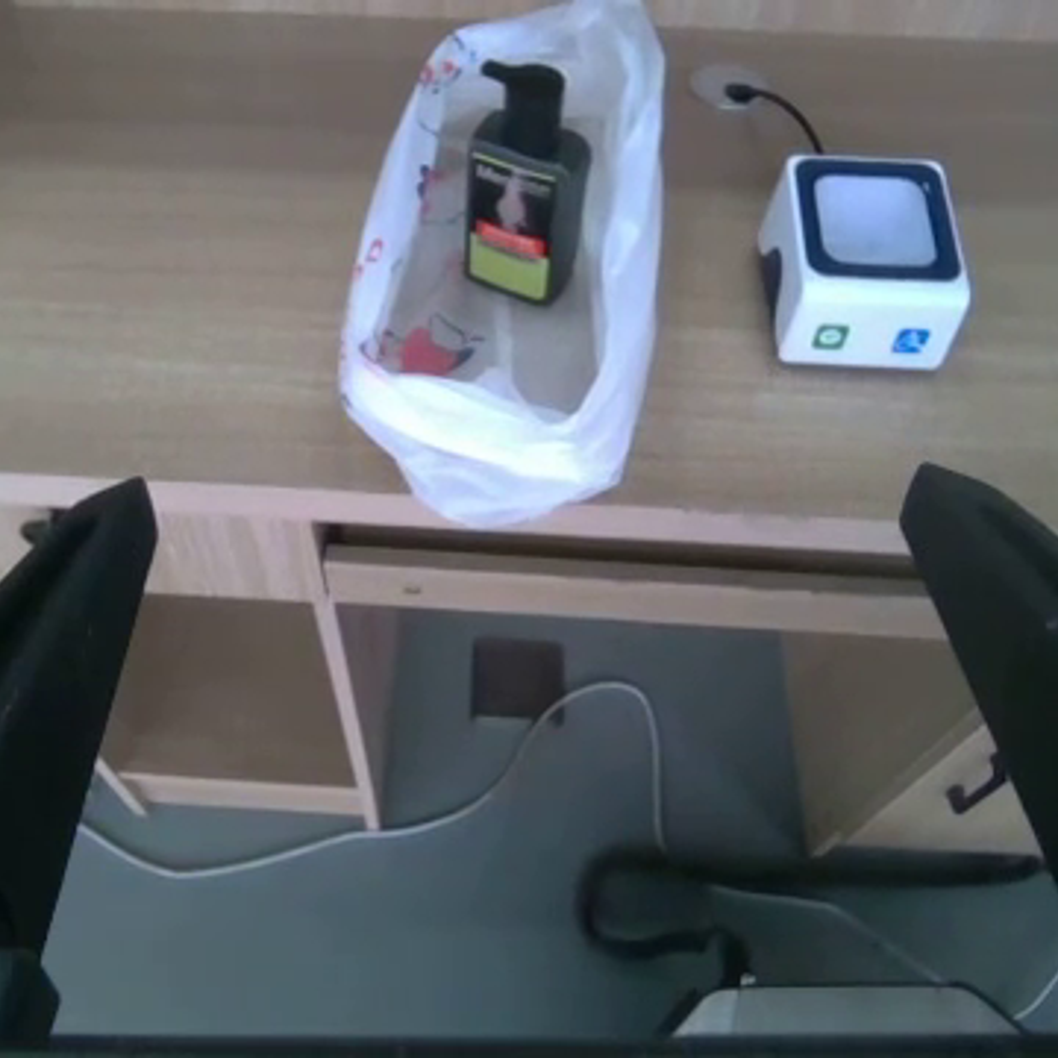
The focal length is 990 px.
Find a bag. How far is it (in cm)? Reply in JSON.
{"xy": [509, 415], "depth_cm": 44.3}
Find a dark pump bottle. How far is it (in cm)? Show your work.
Position in the image: (530, 157)
Edges: (520, 297), (536, 65)
Size in pixels = sqrt((536 - 520)^2 + (297 - 65)^2) = 233 px
Actual size: about 13.0 cm
Distance from the camera = focal length * actual size / size in pixels = 990 * 13.0 / 233 = 55.2 cm
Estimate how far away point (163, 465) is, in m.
0.53
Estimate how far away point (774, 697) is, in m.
1.22
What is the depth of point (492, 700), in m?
1.21
